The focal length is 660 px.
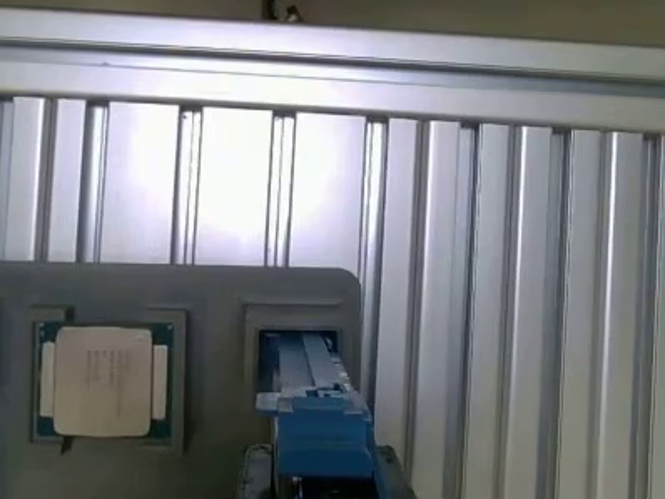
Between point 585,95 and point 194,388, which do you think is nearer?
point 194,388

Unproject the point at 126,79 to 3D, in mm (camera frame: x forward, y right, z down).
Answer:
(265, -86, -71)

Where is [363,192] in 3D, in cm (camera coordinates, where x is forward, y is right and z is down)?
(28.0, 1.2, -2.4)

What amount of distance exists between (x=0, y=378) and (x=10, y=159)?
3.52 inches

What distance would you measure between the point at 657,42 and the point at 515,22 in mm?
255

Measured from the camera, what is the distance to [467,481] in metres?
0.286

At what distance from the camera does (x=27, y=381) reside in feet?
0.833

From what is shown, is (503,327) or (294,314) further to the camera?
(503,327)

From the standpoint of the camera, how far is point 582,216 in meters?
0.292

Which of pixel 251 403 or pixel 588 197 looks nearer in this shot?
pixel 251 403

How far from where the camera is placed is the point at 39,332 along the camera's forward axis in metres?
0.246

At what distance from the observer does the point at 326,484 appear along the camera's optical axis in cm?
11.5

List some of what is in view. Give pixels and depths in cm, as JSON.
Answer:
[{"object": "square silver CPU chip", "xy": [102, 379], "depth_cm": 24.5}, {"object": "disk", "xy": [319, 446], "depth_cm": 11.5}]

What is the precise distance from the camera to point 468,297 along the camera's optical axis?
28.6 centimetres

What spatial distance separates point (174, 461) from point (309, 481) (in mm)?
166

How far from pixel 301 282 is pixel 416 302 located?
5.0 cm

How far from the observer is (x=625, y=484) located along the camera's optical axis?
29.4 cm

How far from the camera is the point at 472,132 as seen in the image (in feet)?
0.941
